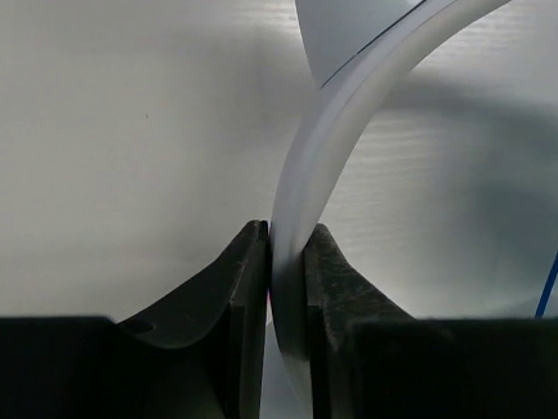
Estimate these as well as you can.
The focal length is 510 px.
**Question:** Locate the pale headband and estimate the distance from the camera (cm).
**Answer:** (335, 106), 11.5 centimeters

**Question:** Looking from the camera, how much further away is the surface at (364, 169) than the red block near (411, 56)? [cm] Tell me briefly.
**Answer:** I can't find the red block in this picture.

